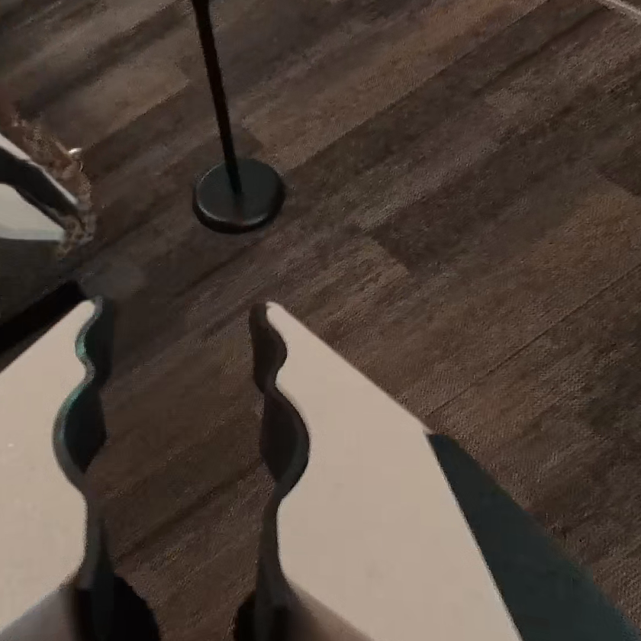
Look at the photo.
Checking the point at x=619, y=139 against the point at x=494, y=436, the one with less depth is the point at x=494, y=436.
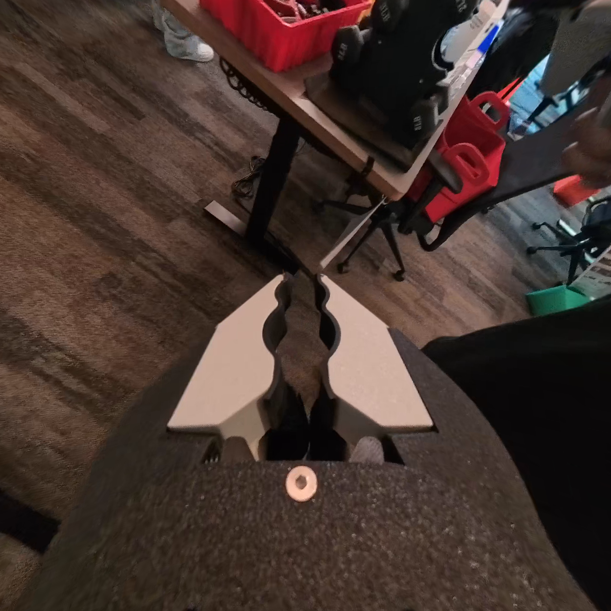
Checking the point at x=85, y=93 against the point at x=256, y=25, the one with less depth is the point at x=256, y=25.
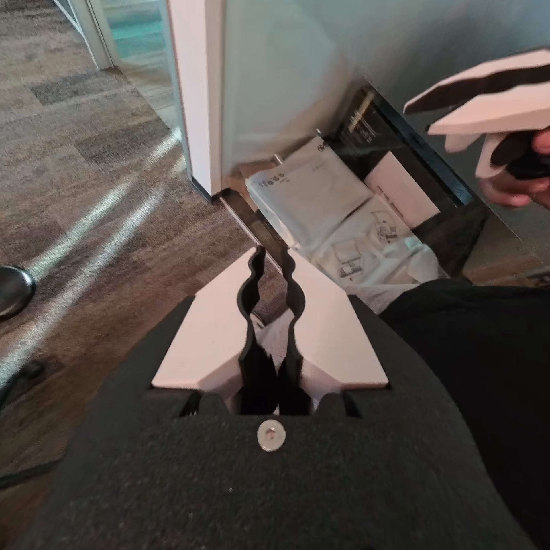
Checking the point at x=59, y=67 against the point at x=6, y=269, the one with less depth is the point at x=6, y=269.
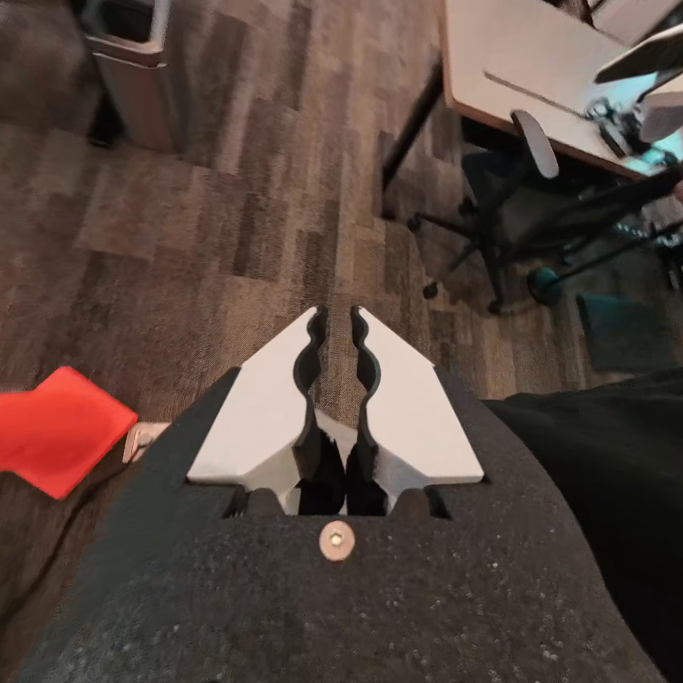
Checking the point at x=386, y=48 against the point at x=393, y=252, the one with less depth is the point at x=393, y=252.
